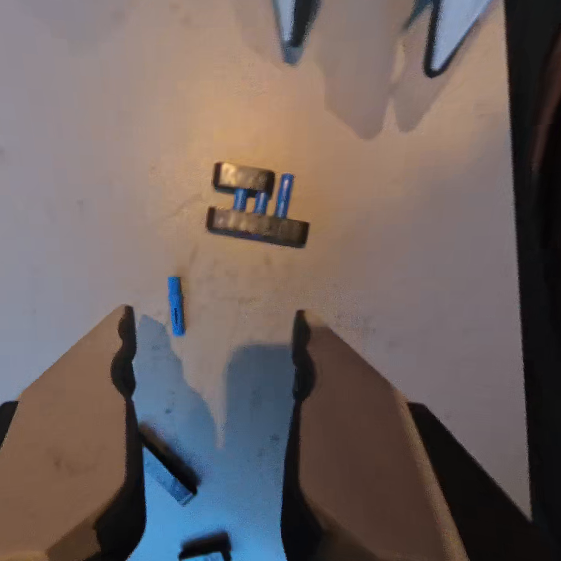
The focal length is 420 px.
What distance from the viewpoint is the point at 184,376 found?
169mm

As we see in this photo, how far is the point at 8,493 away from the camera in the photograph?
60 mm

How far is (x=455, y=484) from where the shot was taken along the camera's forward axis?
7.4cm

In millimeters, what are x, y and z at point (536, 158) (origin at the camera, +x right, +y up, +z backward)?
(132, 60, -263)

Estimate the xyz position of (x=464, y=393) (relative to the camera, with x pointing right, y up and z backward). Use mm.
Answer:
(73, -48, -179)

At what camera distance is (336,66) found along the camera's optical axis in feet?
0.567

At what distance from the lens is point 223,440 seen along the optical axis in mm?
171

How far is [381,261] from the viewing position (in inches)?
6.91

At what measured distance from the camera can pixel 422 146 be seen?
6.92 inches

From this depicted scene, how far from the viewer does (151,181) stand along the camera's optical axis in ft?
0.549

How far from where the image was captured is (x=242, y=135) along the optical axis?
0.558 feet
